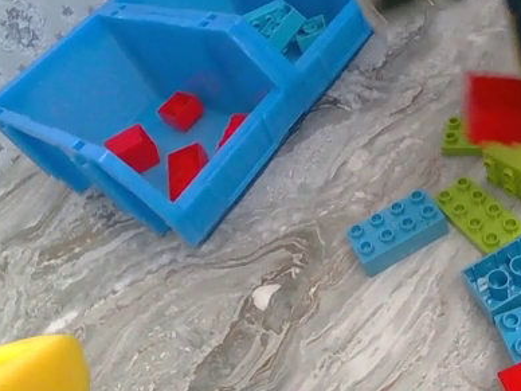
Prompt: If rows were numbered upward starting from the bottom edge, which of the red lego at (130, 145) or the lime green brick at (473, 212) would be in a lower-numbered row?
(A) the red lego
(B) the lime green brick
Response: (B) the lime green brick

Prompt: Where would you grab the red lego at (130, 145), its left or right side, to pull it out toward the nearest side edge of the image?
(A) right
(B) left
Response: (B) left

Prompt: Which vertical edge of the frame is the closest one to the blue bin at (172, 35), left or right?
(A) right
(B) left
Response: (B) left

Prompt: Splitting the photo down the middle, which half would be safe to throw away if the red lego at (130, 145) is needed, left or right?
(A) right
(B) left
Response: (A) right

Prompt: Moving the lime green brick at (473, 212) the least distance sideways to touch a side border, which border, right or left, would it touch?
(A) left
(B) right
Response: (B) right

